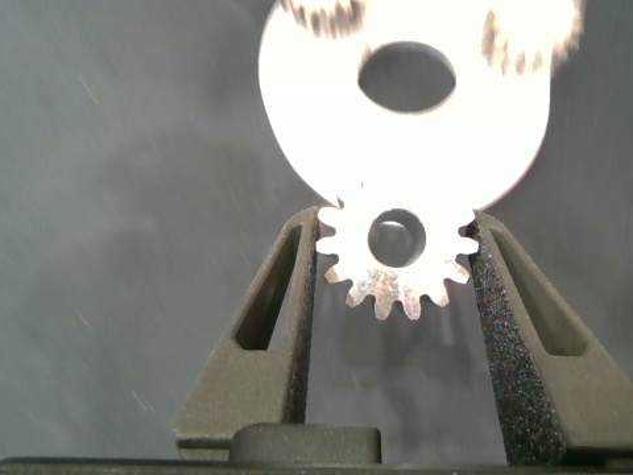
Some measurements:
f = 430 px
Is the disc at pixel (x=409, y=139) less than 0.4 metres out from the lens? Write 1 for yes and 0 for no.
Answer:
1
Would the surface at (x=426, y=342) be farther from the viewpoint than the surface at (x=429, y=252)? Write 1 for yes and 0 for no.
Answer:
1
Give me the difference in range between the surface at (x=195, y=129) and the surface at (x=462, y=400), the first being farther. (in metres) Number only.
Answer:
0.029
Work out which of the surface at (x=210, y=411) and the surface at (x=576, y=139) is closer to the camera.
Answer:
surface at (x=210, y=411)
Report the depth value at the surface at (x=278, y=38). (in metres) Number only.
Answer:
0.215
